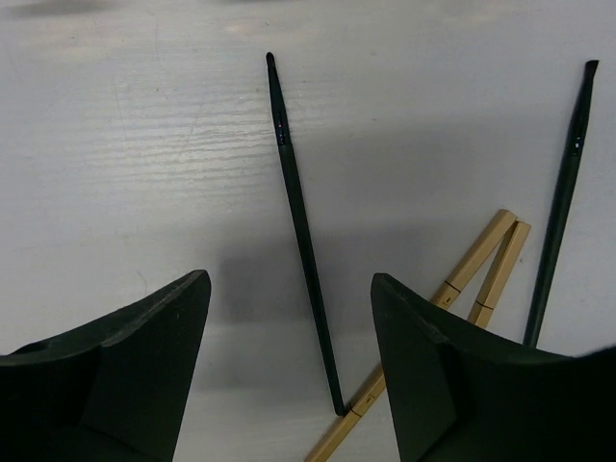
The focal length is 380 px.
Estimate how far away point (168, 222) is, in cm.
15.7
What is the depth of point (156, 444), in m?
0.097
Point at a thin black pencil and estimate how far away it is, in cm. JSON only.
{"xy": [279, 113], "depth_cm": 14.9}
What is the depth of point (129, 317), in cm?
9.5
